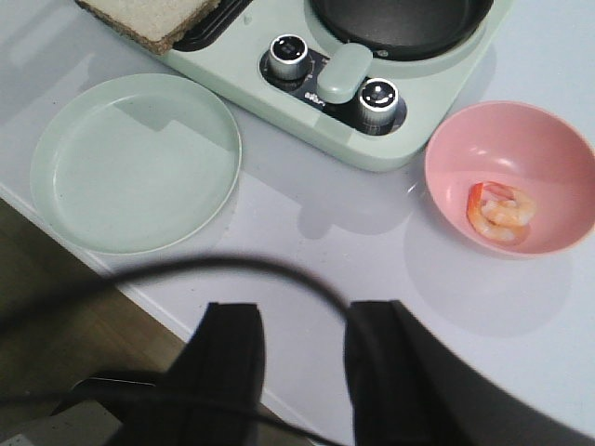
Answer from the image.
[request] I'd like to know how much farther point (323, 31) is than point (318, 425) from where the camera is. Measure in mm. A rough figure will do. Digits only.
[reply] 74
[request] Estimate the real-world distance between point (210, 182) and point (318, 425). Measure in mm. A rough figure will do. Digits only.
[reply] 218
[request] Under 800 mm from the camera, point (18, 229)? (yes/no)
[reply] no
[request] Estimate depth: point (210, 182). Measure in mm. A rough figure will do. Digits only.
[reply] 412
